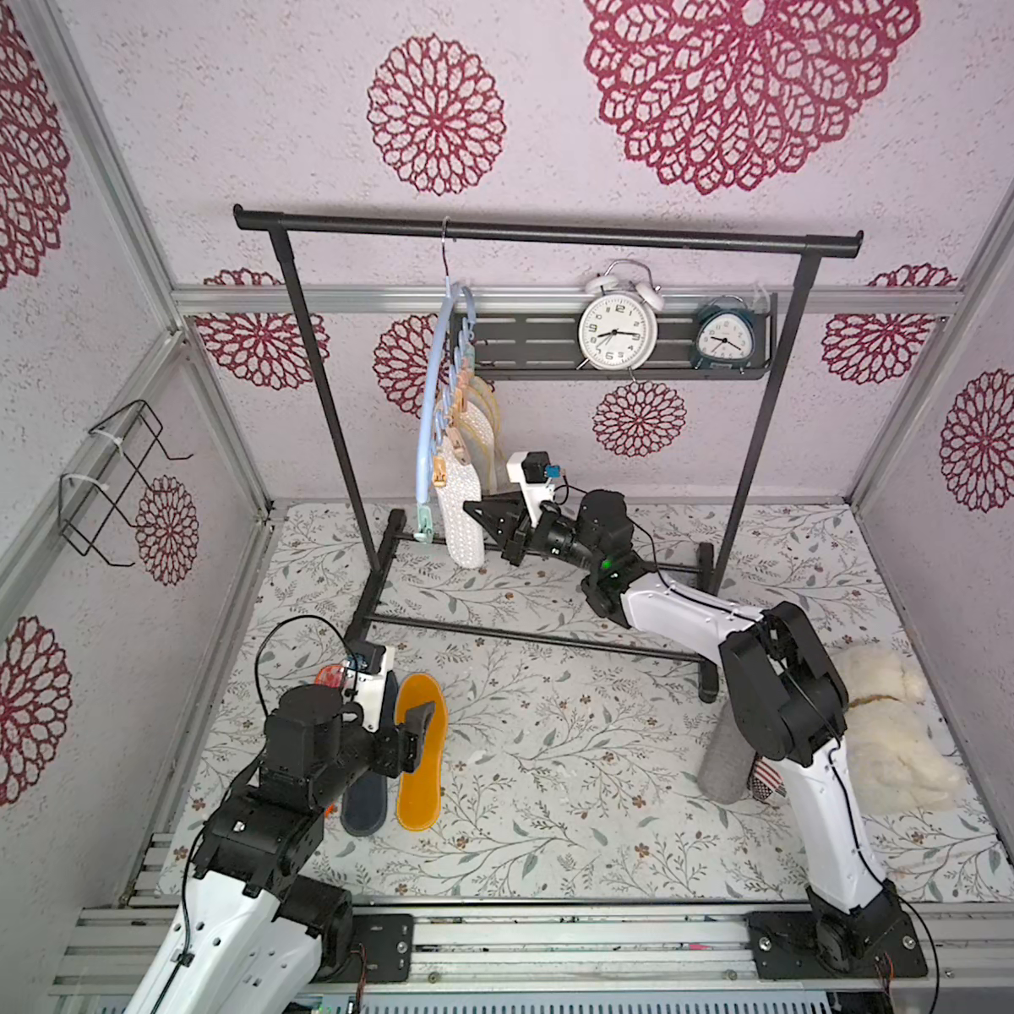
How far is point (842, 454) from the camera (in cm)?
119.8
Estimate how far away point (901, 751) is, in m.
0.81
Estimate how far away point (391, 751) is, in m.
0.67
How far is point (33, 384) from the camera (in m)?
0.71
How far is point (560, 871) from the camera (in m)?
0.81
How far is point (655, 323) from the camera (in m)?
0.91
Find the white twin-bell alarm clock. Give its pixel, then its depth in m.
(618, 326), 0.891 m
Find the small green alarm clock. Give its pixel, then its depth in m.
(726, 339), 0.915 m
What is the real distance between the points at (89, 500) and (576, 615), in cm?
70.3
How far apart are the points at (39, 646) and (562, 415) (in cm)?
82.8
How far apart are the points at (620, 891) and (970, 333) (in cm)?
96.6
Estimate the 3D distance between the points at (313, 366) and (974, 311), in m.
0.96
